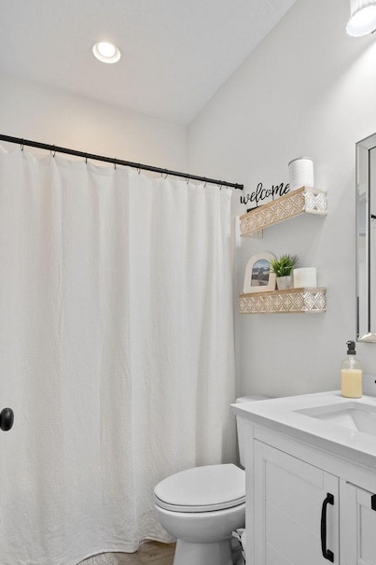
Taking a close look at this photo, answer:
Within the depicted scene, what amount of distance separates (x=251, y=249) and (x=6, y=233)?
4.14 feet

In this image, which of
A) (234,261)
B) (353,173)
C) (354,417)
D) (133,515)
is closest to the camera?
(354,417)

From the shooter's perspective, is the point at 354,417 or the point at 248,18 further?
the point at 248,18

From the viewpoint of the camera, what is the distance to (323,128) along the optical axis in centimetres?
176

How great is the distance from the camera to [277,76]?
6.82 feet

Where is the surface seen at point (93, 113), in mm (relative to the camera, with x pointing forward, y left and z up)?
(2695, 600, 1063)

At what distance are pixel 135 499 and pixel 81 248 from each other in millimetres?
1295

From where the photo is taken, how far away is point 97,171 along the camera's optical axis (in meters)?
2.09

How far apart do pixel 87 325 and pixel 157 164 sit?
1.43 metres

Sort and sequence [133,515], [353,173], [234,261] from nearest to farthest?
[353,173] → [133,515] → [234,261]

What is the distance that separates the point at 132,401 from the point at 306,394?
89 cm

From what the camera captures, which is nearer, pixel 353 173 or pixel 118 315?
pixel 353 173

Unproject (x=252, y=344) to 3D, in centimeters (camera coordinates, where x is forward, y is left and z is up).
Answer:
(220, -37, -36)

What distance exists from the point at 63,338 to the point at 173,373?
0.60m

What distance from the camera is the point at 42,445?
1814 mm

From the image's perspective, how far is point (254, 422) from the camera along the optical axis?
3.95 feet

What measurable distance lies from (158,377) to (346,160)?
136 centimetres

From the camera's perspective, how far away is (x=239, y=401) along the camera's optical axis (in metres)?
1.80

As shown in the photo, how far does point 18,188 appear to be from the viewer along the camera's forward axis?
191cm

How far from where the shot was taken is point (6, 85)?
247cm

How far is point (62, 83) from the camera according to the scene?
255 centimetres

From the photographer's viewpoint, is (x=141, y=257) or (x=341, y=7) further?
(x=141, y=257)

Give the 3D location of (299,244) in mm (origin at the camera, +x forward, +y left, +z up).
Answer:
(1859, -524, 167)
